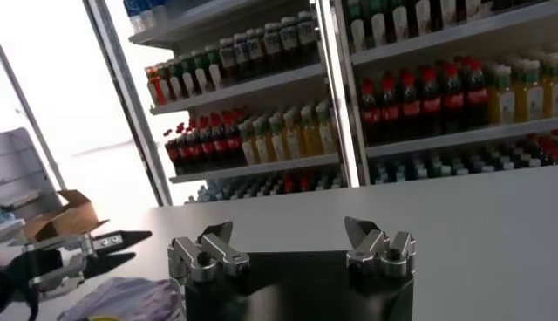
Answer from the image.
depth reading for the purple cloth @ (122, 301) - 1.5 feet
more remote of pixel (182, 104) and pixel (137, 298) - pixel (182, 104)
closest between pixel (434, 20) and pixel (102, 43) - pixel (434, 20)
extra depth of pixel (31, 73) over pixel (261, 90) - 3.1 feet
